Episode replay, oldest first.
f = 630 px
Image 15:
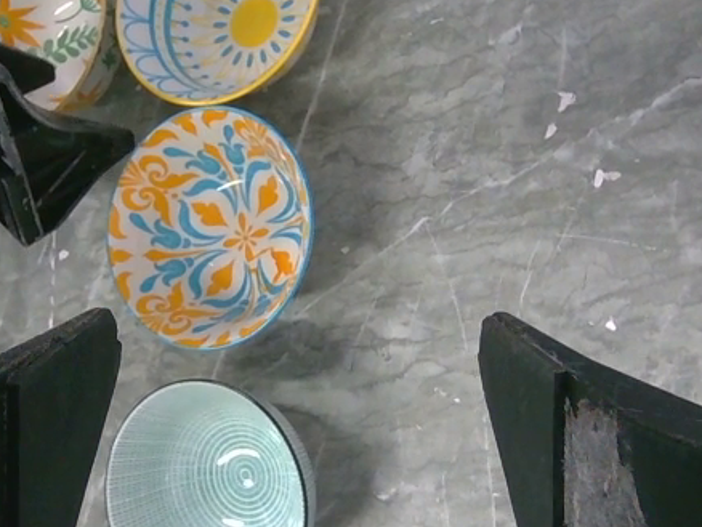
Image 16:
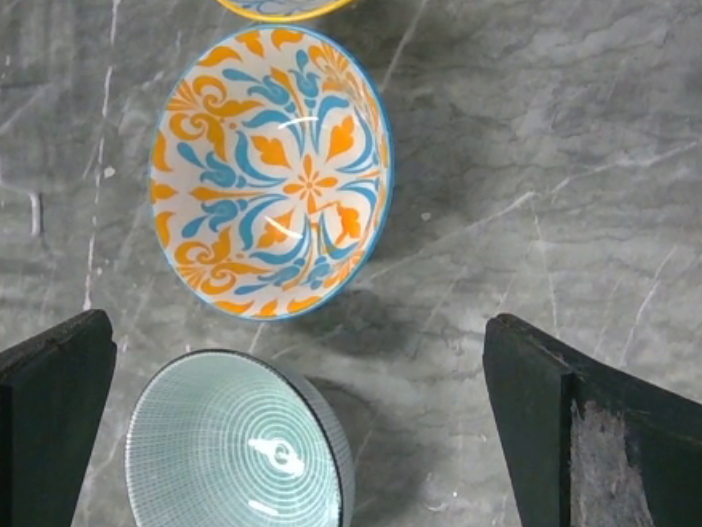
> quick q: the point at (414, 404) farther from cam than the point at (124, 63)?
no
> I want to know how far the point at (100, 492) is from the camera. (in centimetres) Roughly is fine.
about 38 cm
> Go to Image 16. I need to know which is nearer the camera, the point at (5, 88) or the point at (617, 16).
the point at (617, 16)
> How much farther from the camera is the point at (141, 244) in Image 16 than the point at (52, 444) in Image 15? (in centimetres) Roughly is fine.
25 cm
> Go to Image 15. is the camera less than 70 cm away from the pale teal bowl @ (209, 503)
yes
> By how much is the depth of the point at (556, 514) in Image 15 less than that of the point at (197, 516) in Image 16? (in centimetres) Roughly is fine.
19 cm
